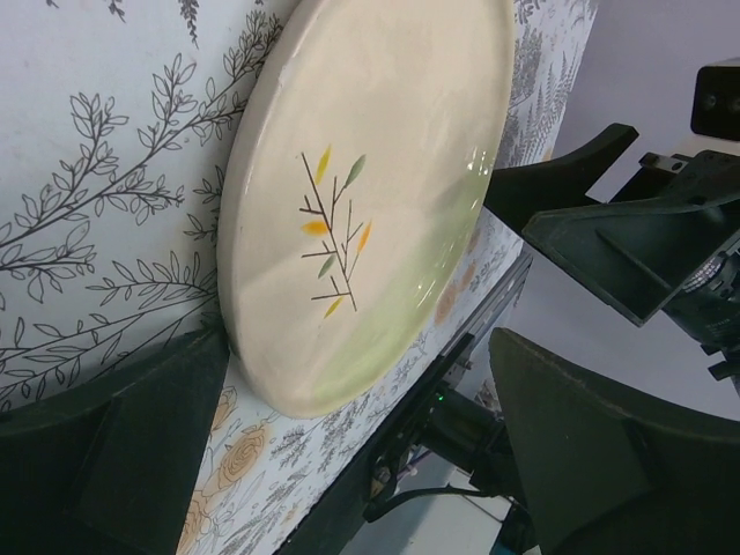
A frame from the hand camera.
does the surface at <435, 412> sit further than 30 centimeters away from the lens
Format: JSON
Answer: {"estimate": true}
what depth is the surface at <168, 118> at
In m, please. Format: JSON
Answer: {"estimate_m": 0.106}
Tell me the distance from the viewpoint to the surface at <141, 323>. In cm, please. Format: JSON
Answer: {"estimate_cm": 12.3}
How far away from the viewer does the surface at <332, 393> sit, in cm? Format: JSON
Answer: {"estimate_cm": 22.1}
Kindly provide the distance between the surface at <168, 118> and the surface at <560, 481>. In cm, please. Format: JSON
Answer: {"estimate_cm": 12.1}
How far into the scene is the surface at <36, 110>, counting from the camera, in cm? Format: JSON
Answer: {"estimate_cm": 8.4}
